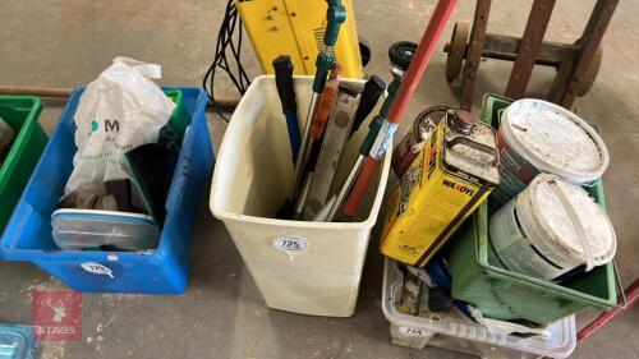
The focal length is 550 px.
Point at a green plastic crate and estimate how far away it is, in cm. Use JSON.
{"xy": [520, 286], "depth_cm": 116.7}
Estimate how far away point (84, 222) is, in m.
1.49
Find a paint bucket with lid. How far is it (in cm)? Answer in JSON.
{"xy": [551, 230], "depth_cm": 109.3}
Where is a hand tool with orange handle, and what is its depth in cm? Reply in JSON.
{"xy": [317, 134], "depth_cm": 141.3}
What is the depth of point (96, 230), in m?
1.51
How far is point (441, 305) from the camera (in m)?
1.38
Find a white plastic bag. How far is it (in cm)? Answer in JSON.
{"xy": [116, 120], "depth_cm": 156.9}
